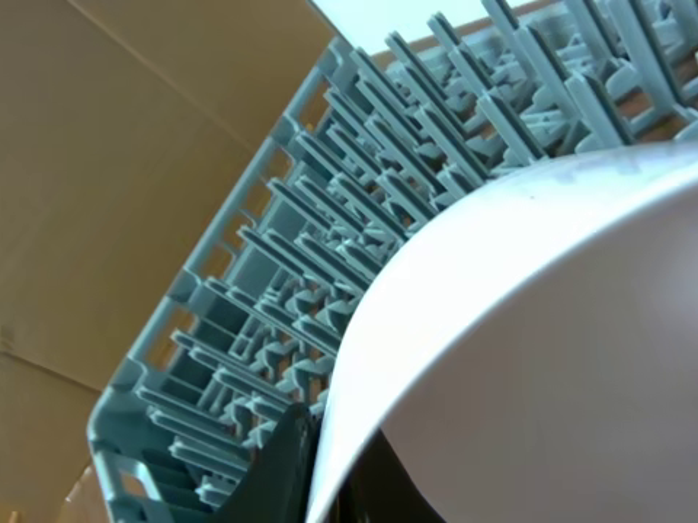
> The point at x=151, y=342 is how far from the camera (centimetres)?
42.4 cm.
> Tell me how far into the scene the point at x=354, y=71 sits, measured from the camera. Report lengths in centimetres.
51.6 cm.
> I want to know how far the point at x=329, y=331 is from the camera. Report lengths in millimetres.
367 mm.
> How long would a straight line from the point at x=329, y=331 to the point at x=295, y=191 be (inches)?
6.7 in.
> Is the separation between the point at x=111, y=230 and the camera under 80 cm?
Yes.
